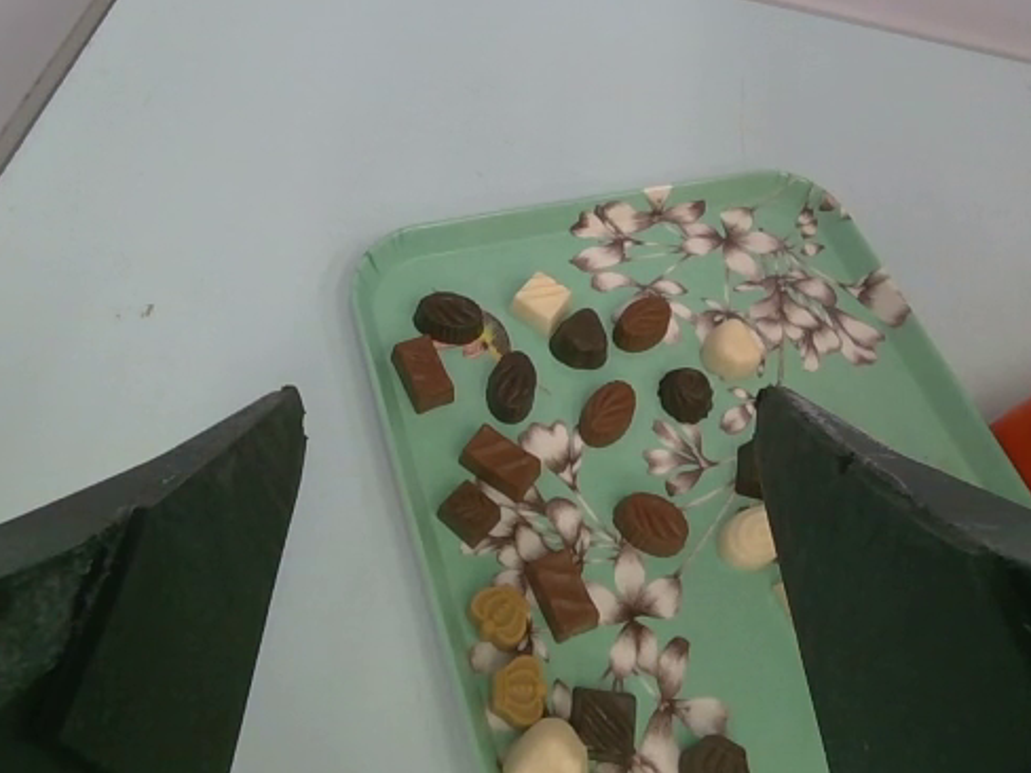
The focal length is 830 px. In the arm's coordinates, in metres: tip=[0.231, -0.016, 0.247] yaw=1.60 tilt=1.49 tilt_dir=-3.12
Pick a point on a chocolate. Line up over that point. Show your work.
Chocolate: at (569, 611)
Where the gripper would land: (447, 668)
Error right in the picture ≈ 0.050 m
Error up in the picture ≈ 0.024 m
Picture right, in the arm's axes = (cos(yaw), sin(yaw)) = (cos(1.60), sin(1.60)) = (-0.029, 1.000)
Picture up, in the arm's axes = (-sin(yaw), cos(yaw)) = (-1.000, -0.029)
Move = error right · picture right + error up · picture up = 0.050 · (-0.029, 1.000) + 0.024 · (-1.000, -0.029) = (-0.025, 0.049) m
New position = tip + move = (0.231, -0.016) + (-0.025, 0.049) = (0.206, 0.033) m
Distance to move = √((-0.025)² + 0.049²) = 0.055 m
Lined up already (within 0.02 m)? 0.055 ≥ 0.02, so no
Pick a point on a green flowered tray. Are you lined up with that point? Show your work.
Green flowered tray: at (757, 250)
Where the gripper would land: (447, 668)
Error right in the picture ≈ 0.173 m
Error up in the picture ≈ 0.244 m
Picture right, in the arm's axes = (cos(yaw), sin(yaw)) = (cos(1.60), sin(1.60)) = (-0.029, 1.000)
Picture up, in the arm's axes = (-sin(yaw), cos(yaw)) = (-1.000, -0.029)
Move = error right · picture right + error up · picture up = 0.173 · (-0.029, 1.000) + 0.244 · (-1.000, -0.029) = (-0.249, 0.166) m
New position = tip + move = (0.231, -0.016) + (-0.249, 0.166) = (-0.018, 0.150) m
Distance to move = √((-0.249)² + 0.166²) = 0.299 m
Lined up (within 0.02 m)? 0.299 ≥ 0.02, so no
